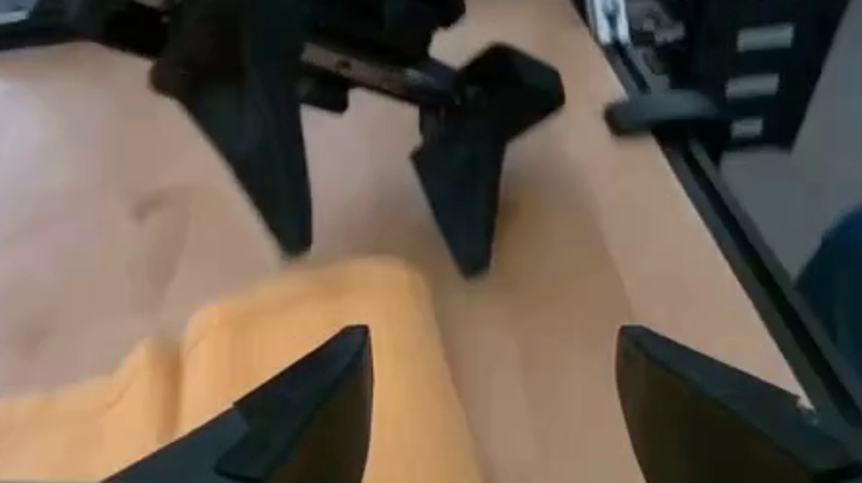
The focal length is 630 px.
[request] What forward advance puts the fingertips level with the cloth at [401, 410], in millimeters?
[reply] 77 mm
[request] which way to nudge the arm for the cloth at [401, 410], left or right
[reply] left
